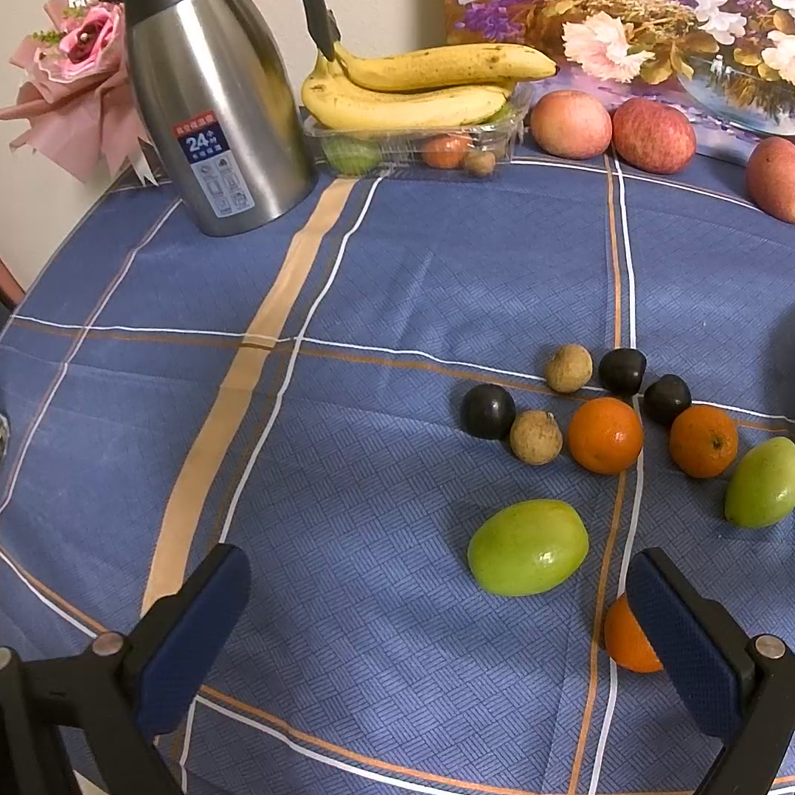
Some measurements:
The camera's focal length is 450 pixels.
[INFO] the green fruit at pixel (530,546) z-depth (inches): 6.6
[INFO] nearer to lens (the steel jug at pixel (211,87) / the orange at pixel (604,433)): orange
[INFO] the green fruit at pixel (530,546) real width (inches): 1.9
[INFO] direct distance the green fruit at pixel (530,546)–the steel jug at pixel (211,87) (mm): 349
